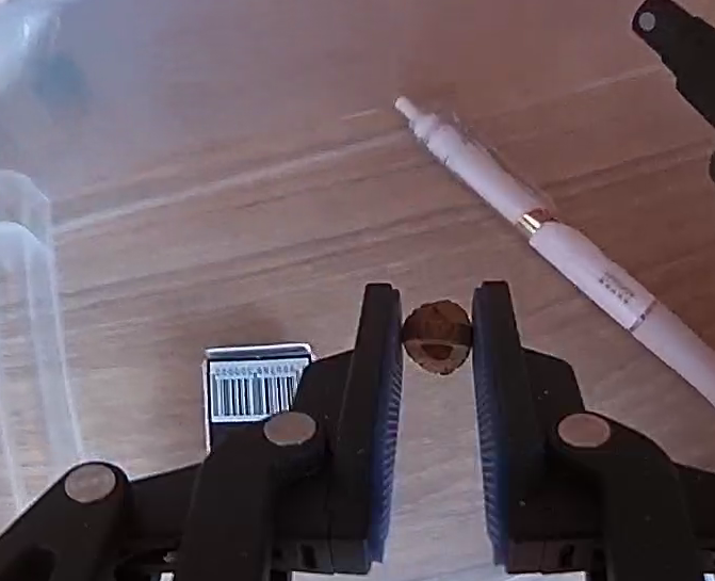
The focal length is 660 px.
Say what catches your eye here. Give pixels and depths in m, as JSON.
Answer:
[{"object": "small brown bead", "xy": [438, 333], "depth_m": 0.122}, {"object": "white pen", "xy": [590, 272], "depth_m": 0.161}, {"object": "small barcoded box", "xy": [255, 389], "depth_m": 0.155}]

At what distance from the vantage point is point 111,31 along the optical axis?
0.13 m

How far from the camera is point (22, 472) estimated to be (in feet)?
0.53

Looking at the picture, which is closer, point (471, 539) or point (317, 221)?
point (471, 539)

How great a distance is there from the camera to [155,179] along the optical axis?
186mm

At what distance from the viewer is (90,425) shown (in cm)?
16.4

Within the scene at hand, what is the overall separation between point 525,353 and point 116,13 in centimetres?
10.9

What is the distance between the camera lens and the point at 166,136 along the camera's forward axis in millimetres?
178

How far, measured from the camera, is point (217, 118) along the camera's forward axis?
0.18 metres

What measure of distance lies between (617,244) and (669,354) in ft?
0.12

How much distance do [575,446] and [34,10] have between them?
5.15 inches

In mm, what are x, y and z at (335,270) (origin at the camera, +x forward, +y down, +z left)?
(177, -5, 6)

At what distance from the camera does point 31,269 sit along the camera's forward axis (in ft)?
0.55

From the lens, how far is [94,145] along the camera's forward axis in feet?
0.56

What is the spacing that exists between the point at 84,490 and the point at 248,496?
0.83 inches

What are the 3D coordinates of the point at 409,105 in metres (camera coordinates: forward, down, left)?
(0.184, -0.054, -0.015)

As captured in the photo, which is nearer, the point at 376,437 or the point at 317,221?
the point at 376,437

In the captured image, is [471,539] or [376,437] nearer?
[376,437]
